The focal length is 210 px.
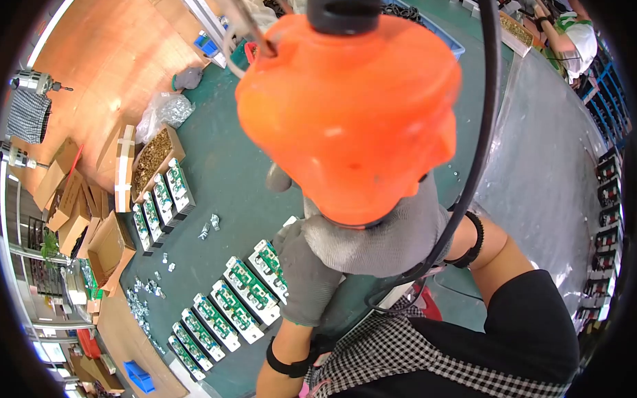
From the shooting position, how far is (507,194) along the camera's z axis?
0.297 meters

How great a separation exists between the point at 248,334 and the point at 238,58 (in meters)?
0.665

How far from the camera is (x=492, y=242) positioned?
0.183 meters

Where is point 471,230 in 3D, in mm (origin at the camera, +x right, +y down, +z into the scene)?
(150, 33, 167)

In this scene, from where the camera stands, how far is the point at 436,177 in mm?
321

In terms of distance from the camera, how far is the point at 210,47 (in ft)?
1.378

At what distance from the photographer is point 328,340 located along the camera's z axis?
273mm

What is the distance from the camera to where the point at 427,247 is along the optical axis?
110mm

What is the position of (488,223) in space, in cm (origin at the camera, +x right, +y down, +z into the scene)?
(19.3, 3.1, 18.3)

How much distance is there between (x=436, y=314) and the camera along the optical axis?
64.9 cm

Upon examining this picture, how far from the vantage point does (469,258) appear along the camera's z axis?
0.589ft

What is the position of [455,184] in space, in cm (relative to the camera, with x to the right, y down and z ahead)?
(24.6, -2.4, 32.3)

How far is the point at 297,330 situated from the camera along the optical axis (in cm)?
22.7
